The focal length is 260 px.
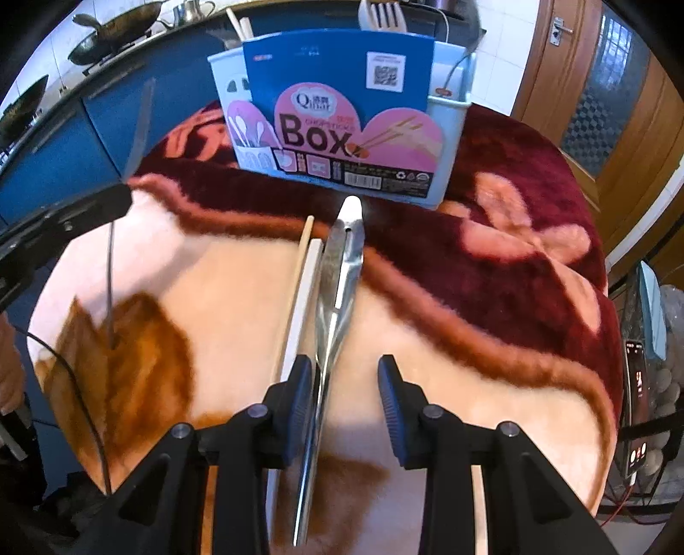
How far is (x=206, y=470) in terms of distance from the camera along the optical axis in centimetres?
6.2

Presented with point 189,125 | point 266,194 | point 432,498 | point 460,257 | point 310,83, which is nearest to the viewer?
point 432,498

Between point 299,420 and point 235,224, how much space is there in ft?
0.466

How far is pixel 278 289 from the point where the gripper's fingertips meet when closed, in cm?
5.8

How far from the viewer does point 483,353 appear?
0.418 ft

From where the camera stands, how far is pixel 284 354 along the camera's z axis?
0.129 metres

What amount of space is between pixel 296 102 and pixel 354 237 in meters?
0.098

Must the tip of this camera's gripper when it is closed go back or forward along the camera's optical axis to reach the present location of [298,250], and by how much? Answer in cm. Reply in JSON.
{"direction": "forward", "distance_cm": 2.9}

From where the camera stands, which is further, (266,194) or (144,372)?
(266,194)

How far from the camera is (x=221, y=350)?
13.1cm

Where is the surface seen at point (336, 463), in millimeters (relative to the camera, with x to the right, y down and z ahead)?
(-3, 78, 105)

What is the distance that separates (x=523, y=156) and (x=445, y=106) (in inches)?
8.15

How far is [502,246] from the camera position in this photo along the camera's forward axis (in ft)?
0.520

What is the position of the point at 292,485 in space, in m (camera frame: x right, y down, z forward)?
(-0.024, 0.090, 0.099)

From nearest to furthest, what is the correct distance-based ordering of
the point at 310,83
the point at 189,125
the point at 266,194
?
1. the point at 310,83
2. the point at 266,194
3. the point at 189,125

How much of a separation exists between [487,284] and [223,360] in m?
0.162

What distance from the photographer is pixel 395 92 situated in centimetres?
11.1

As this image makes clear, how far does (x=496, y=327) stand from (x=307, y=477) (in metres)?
0.129

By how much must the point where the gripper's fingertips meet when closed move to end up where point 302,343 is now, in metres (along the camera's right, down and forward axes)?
(-0.021, -0.012, 0.003)

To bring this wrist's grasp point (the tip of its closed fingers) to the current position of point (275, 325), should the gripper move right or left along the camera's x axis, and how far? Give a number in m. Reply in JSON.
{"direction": "left", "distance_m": 0.037}

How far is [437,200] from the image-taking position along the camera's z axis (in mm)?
177

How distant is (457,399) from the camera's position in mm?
117

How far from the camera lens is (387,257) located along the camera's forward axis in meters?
0.155

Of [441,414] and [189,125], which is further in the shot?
[189,125]

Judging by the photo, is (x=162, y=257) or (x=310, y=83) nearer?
(x=310, y=83)

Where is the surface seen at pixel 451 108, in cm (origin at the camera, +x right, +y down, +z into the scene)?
(6.3, -10.9, 11.4)

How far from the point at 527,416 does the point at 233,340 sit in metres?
0.172
